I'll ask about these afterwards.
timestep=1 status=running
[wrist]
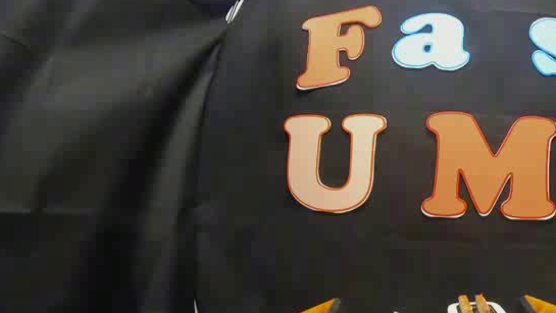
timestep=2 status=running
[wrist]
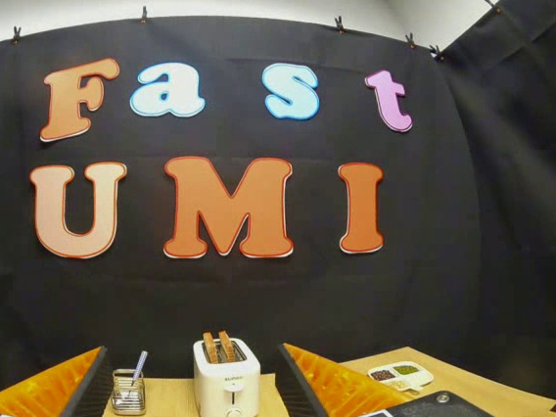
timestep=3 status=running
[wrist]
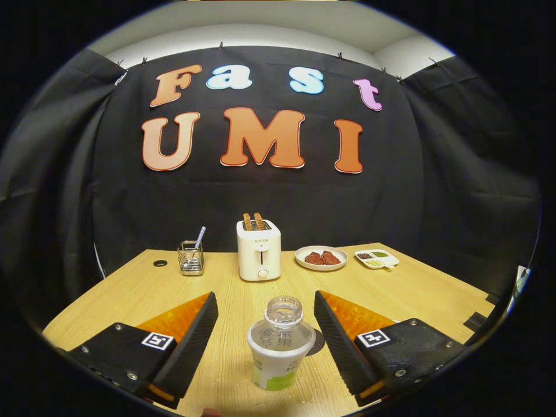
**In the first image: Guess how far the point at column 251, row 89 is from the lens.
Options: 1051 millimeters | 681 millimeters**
1051 millimeters

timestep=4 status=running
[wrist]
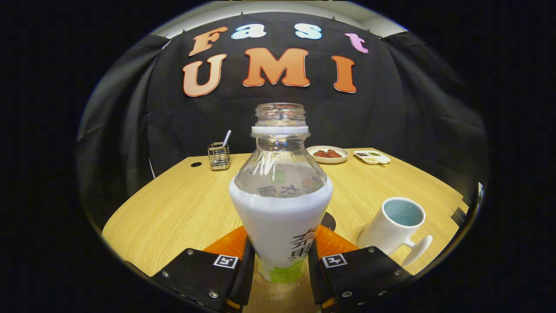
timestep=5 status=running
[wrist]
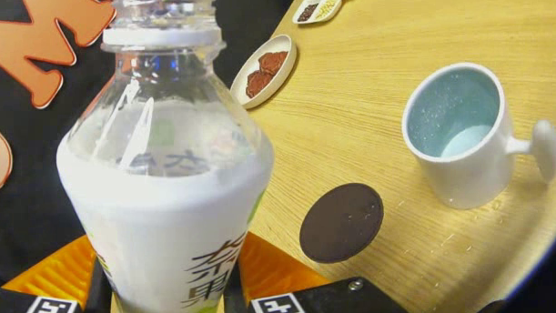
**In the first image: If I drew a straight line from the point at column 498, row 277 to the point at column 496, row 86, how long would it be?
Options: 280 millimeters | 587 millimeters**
587 millimeters

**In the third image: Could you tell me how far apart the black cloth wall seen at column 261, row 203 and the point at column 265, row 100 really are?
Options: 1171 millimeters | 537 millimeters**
537 millimeters

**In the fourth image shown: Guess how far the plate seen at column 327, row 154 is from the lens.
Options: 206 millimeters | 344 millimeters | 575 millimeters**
575 millimeters

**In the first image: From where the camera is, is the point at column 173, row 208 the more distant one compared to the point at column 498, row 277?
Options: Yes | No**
Yes

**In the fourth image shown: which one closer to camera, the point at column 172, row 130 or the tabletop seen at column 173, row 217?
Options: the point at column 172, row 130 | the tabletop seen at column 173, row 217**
the tabletop seen at column 173, row 217

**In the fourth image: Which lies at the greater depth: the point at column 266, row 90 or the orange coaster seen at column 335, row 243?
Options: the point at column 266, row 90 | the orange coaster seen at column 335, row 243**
the point at column 266, row 90

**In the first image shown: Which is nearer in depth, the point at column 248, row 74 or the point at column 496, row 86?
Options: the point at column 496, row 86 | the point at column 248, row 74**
the point at column 496, row 86

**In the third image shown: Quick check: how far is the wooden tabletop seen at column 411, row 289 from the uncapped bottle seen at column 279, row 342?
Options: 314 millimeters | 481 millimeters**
481 millimeters

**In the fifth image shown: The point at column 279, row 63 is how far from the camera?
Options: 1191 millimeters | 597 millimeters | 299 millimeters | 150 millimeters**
597 millimeters

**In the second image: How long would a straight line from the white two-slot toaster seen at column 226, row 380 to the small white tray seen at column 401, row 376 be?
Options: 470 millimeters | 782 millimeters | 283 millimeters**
470 millimeters

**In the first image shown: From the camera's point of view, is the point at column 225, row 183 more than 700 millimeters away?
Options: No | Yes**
Yes

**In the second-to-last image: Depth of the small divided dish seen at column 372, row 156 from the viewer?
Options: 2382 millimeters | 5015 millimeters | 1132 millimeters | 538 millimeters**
538 millimeters

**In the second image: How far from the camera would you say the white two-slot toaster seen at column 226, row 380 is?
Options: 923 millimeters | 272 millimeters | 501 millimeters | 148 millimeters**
501 millimeters

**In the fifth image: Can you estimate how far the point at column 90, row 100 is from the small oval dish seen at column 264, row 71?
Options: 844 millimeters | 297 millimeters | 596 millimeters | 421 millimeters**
421 millimeters

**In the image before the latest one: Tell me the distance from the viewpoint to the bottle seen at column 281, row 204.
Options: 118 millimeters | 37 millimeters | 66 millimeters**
66 millimeters

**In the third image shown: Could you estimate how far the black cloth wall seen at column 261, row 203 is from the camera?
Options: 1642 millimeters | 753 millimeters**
753 millimeters

